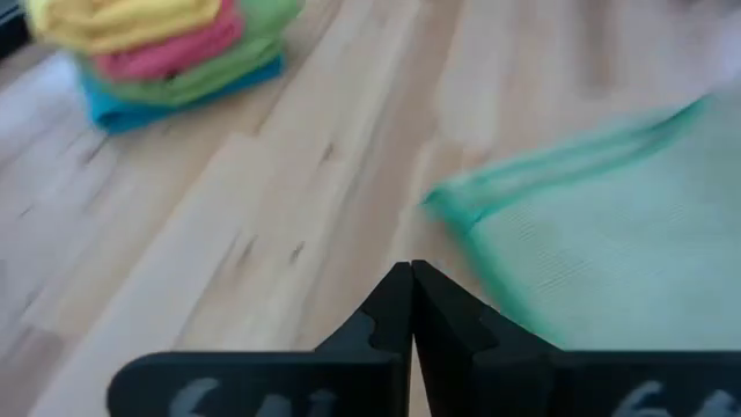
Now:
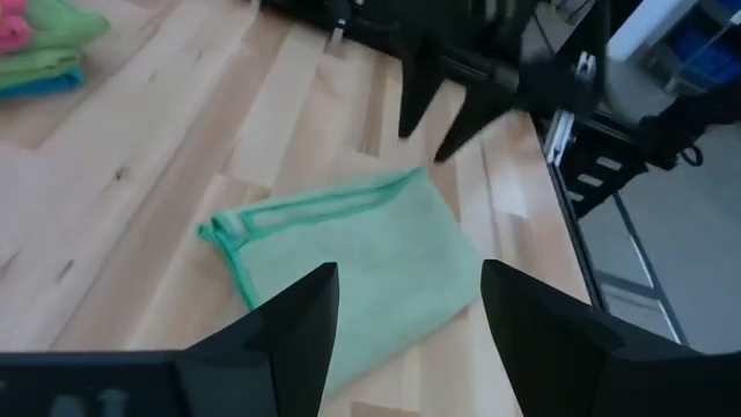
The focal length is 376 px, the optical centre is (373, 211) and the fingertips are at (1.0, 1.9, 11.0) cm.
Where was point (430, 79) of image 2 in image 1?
out of view
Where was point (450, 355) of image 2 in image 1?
out of view
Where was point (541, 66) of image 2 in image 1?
out of view
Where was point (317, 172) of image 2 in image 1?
[541, 125]
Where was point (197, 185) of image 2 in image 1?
[406, 157]
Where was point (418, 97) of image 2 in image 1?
out of view
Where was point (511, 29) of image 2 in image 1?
out of view
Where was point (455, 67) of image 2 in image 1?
out of view
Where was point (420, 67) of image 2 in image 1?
out of view
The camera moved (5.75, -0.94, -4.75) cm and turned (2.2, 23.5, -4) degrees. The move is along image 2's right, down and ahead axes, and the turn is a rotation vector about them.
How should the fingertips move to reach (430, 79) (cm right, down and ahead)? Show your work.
Match in image 1: out of view, so can't triangulate
Estimated depth ~ 29.3 cm
Right of the camera = (x - centre x) * depth / focal length = (430 - 373) * 29.3 / 376 = 4.4 cm
Down from the camera = (y - centre y) * depth / focal length = (79 - 211) * 29.3 / 376 = -10.3 cm
Offset = (right, down, depth) - fingertips = (4.4, -10.3, 29.3) - (1.0, 1.9, 11.0) = (3.4, -12.2, 18.3) cm
If I closed now, would that point be between the fingertips? no
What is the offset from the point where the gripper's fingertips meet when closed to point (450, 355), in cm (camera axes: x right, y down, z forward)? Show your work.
Match in image 1: out of view, so can't triangulate
Estimated depth ~ 27.4 cm
Right of the camera = (x - centre x) * depth / focal length = (450 - 373) * 27.4 / 376 = 5.6 cm
Down from the camera = (y - centre y) * depth / focal length = (355 - 211) * 27.4 / 376 = 10.5 cm
Offset = (right, down, depth) - fingertips = (5.6, 10.5, 27.4) - (1.0, 1.9, 11.0) = (4.6, 8.6, 16.4) cm
If I closed now, would that point be between the fingertips? no
